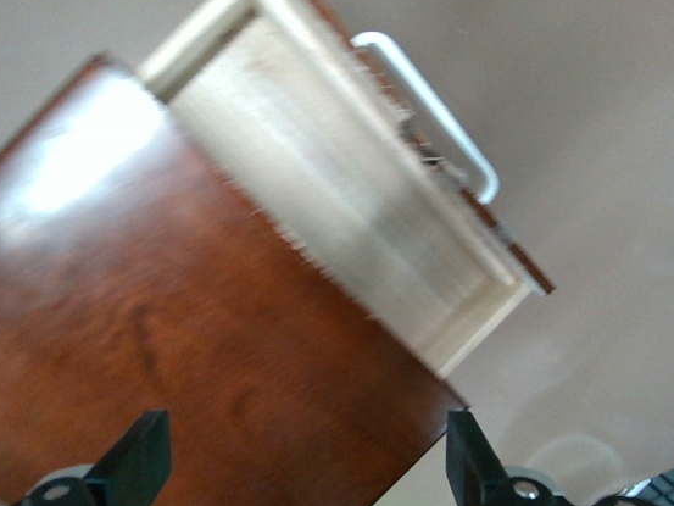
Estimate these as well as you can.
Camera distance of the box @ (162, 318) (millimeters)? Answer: From where the picture was taken, the box @ (162, 318) is about 299 mm away.
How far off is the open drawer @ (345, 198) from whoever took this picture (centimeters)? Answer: Looking through the camera, the open drawer @ (345, 198) is about 39.6 cm away.
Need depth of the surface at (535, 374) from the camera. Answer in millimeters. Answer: The surface at (535, 374) appears at a camera distance of 614 mm.
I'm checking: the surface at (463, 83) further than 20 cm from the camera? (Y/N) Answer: Y.
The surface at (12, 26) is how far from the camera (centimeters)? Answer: The estimated depth of the surface at (12, 26) from the camera is 42.7 cm.
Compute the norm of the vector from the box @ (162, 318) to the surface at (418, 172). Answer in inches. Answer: Taking depth into account, the box @ (162, 318) and the surface at (418, 172) are 8.4 in apart.
